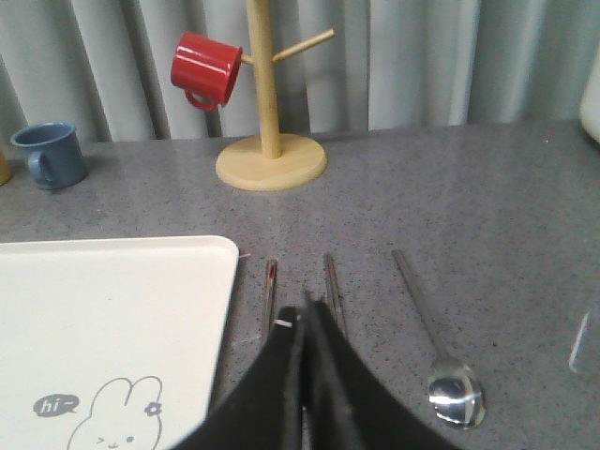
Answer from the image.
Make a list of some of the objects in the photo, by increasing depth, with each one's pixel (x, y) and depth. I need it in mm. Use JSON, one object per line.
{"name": "metal spoon", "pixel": [456, 394], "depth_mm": 319}
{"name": "white tray", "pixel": [114, 343], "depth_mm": 373}
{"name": "red mug", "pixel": [207, 69], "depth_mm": 520}
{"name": "blue mug", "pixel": [52, 153], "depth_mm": 570}
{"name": "wooden mug rack", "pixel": [272, 159], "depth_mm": 604}

